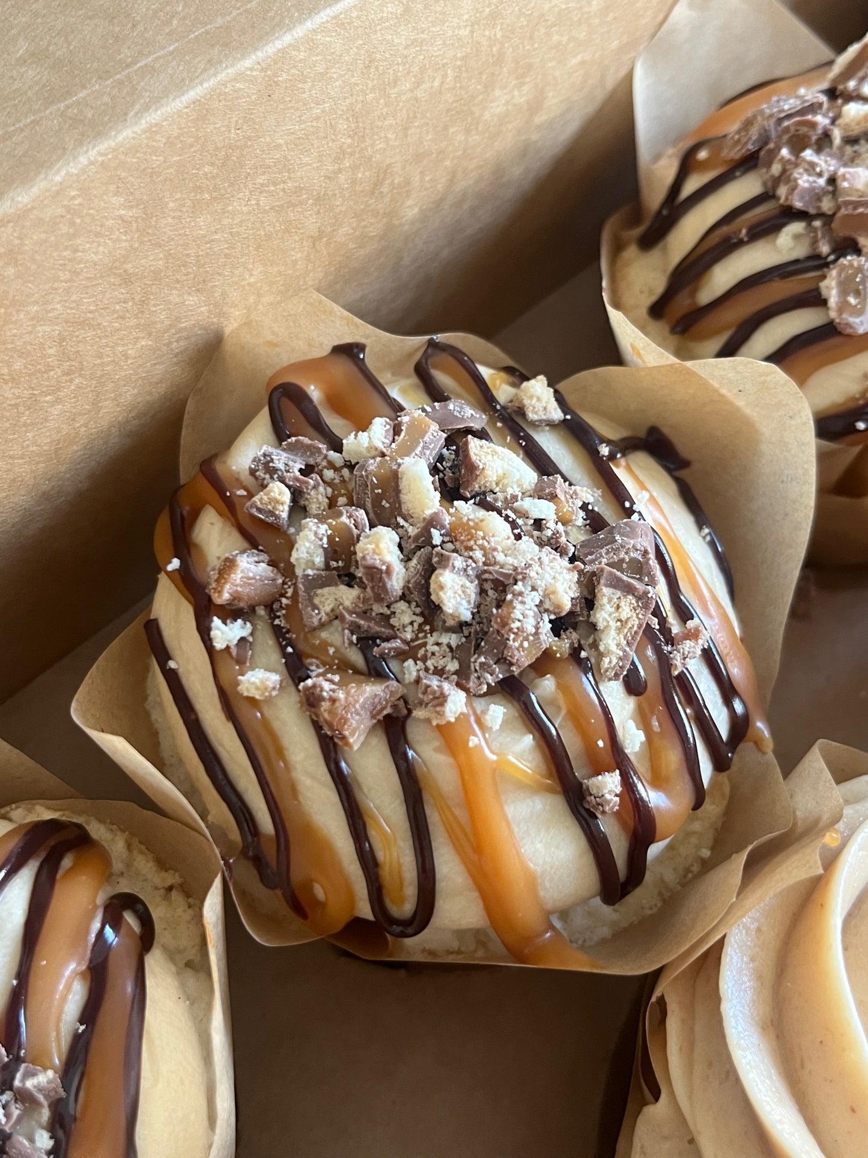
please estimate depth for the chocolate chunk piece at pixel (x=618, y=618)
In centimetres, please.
17.3cm
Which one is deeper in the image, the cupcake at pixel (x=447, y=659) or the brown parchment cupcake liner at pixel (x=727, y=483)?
The brown parchment cupcake liner
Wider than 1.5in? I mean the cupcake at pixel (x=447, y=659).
Yep
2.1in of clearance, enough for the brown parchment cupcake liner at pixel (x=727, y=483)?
Nope
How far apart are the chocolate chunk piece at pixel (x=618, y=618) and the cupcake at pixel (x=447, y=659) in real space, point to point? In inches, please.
0.8in
